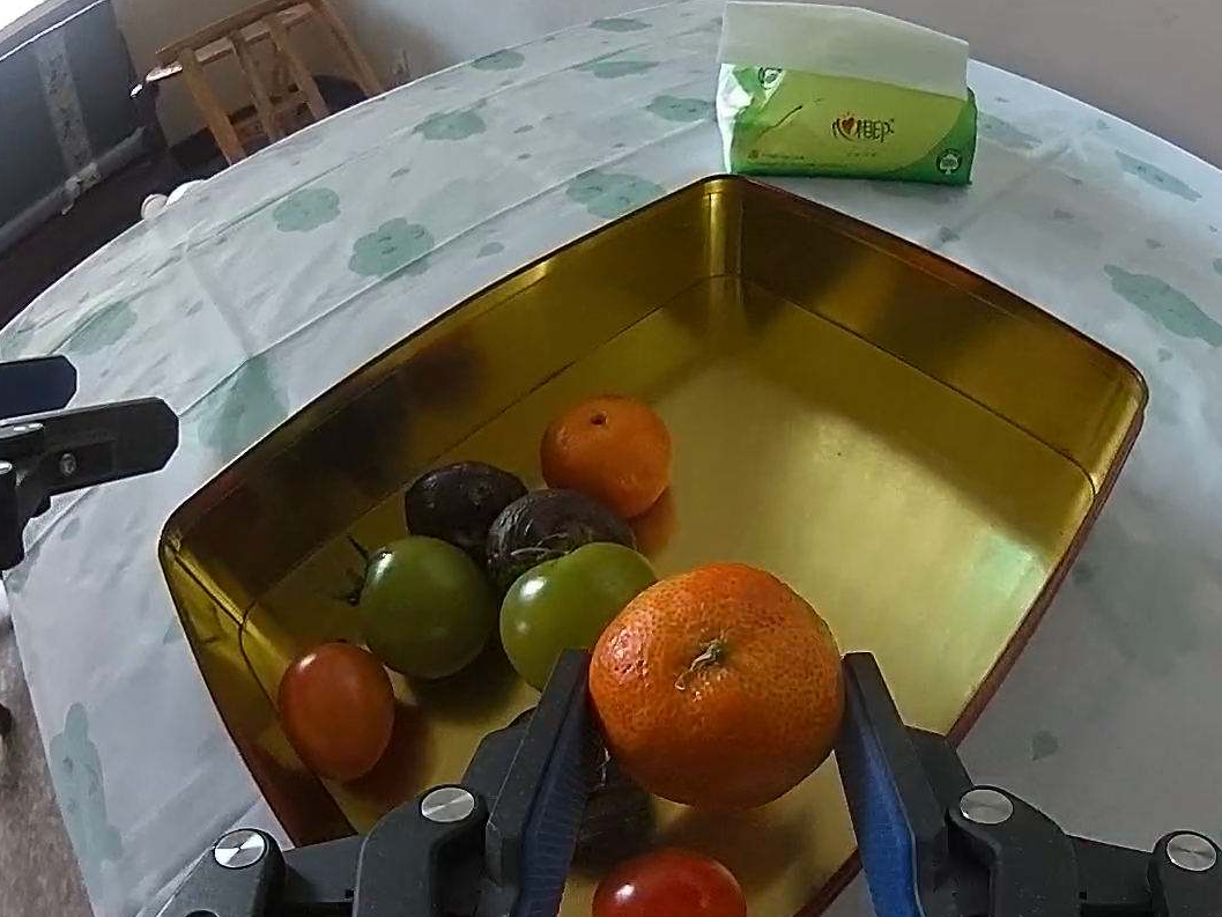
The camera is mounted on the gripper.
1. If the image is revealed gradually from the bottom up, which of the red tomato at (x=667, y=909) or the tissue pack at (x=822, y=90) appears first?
The red tomato.
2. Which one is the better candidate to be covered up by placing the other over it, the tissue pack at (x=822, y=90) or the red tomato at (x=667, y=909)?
The red tomato.
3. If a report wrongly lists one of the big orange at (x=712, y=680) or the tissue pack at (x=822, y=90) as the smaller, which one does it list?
The tissue pack.
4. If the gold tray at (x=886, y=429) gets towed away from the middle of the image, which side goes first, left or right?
Right.
